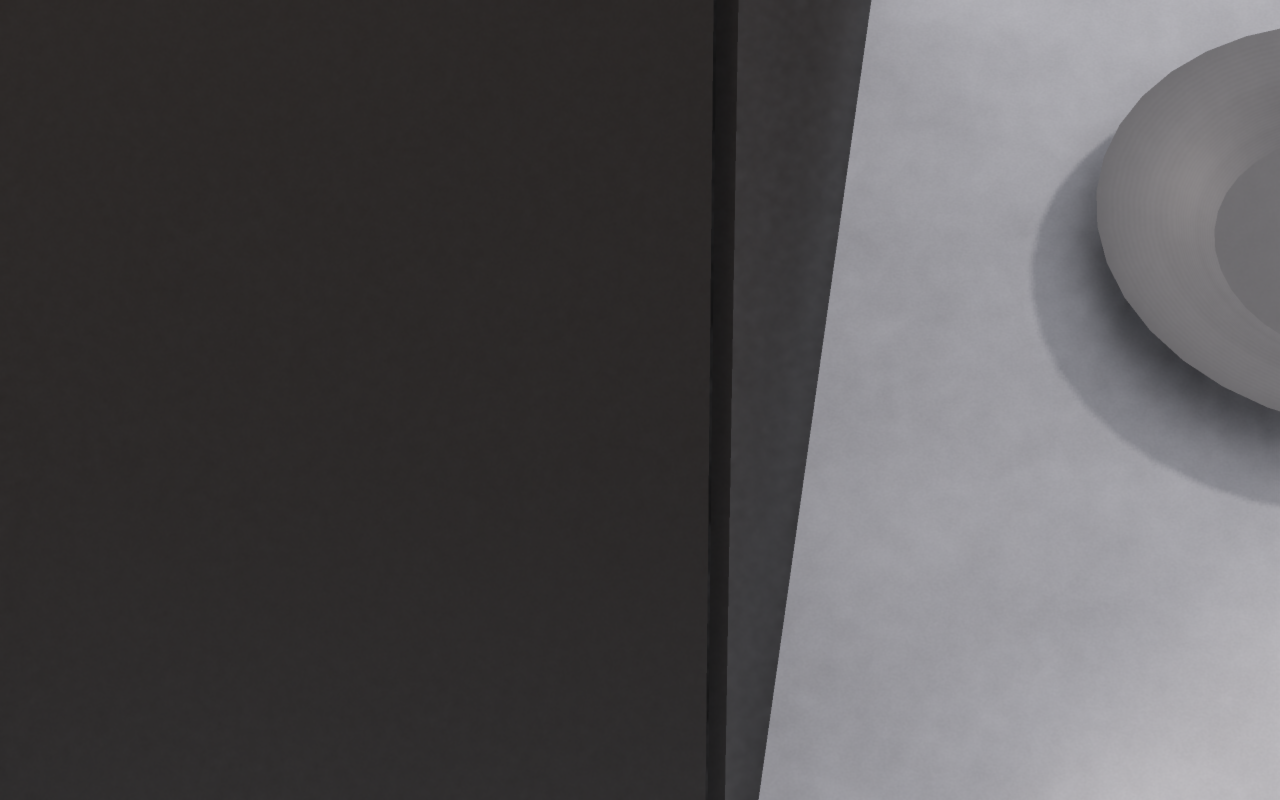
**Measure the straight-line distance from the surface at (1271,48) to the surface at (1203,133).
a: 3.5 cm b: 2.5 cm**
a

**need distance the surface at (589,308) to the surface at (955,332)
a: 148.4 cm b: 91.6 cm c: 34.9 cm d: 56.6 cm**
c

**Measure the surface at (635,748) to the surface at (1235,708), straight line.
a: 44.6 cm b: 10.4 cm c: 21.5 cm**
c

**The surface at (955,332) is how far from the camera?
a: 50.8 cm b: 102.6 cm**
b

**Give me the range from the camera to the surface at (1203,133).
a: 105.6 cm b: 74.8 cm**
a

